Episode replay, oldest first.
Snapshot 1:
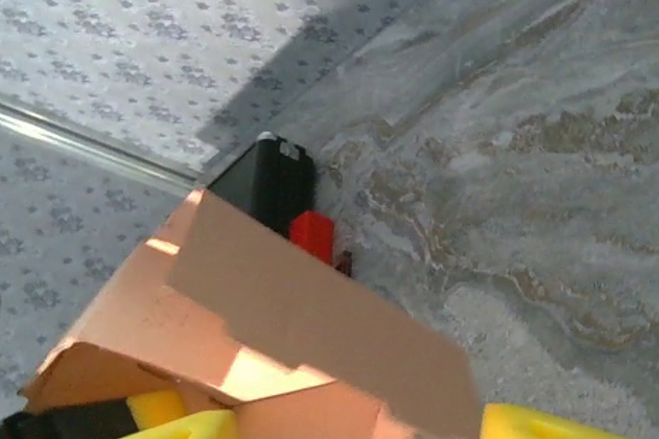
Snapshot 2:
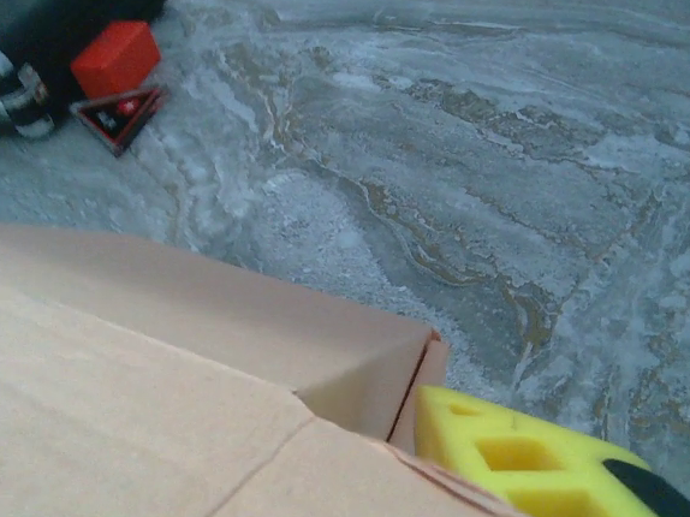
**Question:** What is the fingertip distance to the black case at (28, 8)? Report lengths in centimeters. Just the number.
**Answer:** 33.4

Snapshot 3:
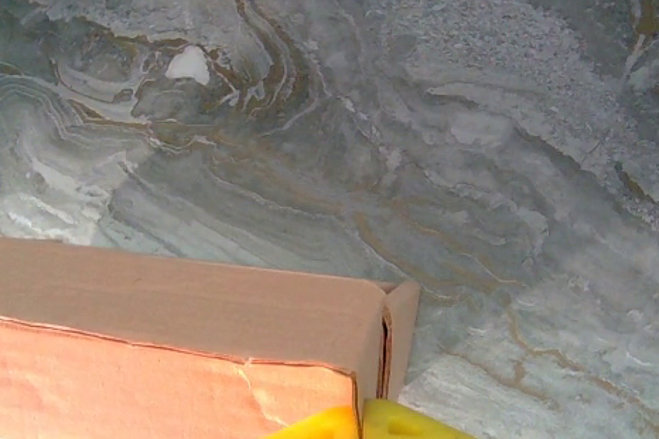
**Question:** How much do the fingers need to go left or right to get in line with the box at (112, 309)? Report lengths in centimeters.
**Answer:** 4.8 left

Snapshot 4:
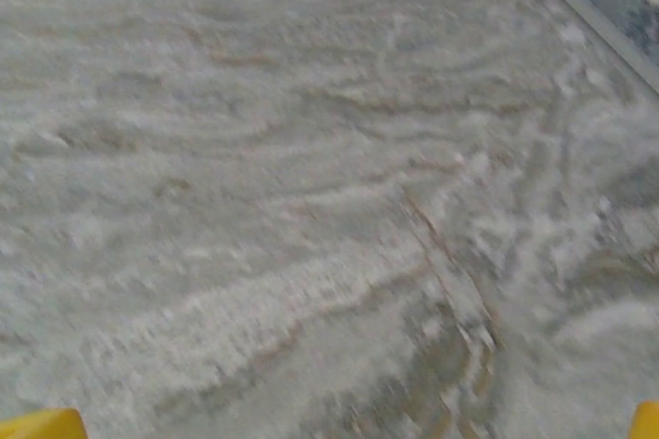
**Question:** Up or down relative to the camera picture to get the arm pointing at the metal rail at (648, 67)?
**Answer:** up

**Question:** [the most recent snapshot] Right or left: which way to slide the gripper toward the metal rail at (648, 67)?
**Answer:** right

